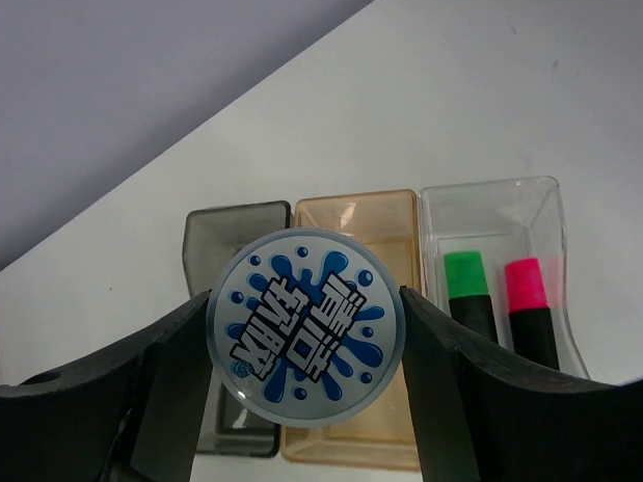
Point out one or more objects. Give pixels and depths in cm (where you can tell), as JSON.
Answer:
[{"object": "pink-capped marker", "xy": [528, 285], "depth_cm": 25.7}, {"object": "grey tray", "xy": [233, 226], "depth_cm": 30.5}, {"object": "tan tray", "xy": [354, 215], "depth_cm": 28.3}, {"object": "green-capped marker", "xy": [465, 276], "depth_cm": 27.5}, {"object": "clear tray", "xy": [487, 206]}]

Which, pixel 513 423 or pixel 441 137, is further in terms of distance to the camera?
pixel 441 137

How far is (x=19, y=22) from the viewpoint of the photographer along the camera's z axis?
293 mm

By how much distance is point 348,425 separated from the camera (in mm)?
277

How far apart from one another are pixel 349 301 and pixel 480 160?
0.796 feet

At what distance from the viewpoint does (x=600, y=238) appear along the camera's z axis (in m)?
0.279

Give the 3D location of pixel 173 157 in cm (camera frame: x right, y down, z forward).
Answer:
(-14.7, -8.3, 41.0)

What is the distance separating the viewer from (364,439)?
0.264 m

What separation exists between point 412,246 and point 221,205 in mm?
176

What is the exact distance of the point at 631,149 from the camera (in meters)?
0.296

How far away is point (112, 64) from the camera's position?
0.348 meters

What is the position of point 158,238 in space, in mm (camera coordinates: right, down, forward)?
(-150, -2, 378)

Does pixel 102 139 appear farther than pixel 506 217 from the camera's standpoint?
Yes

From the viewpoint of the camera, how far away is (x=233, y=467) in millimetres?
287

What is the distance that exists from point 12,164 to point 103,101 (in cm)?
9.9

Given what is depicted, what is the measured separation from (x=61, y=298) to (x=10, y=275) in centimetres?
7.9

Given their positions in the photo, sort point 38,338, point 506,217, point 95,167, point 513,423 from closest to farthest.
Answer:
point 513,423 → point 506,217 → point 38,338 → point 95,167

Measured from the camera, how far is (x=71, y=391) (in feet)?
0.203
